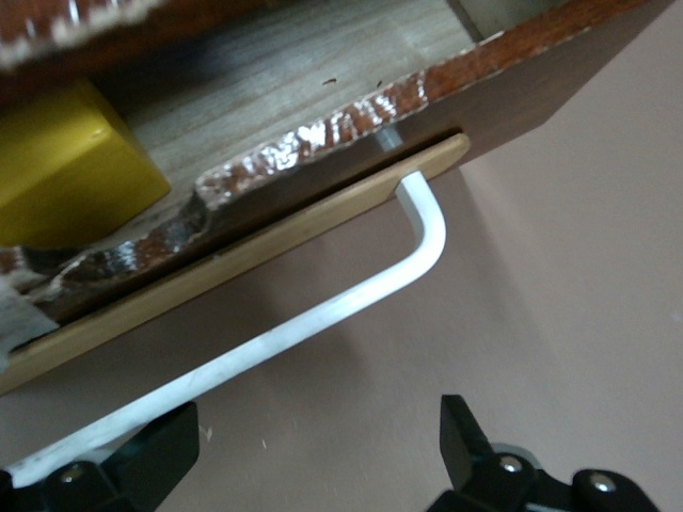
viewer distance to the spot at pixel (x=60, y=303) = 11.0 centimeters
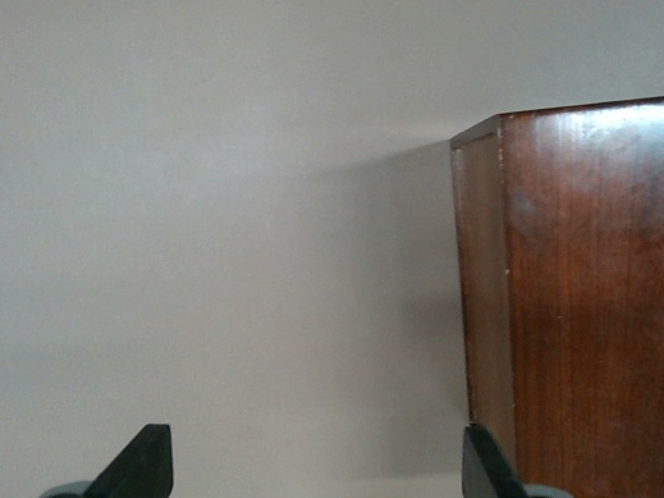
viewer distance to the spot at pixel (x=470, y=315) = 53.7 centimeters
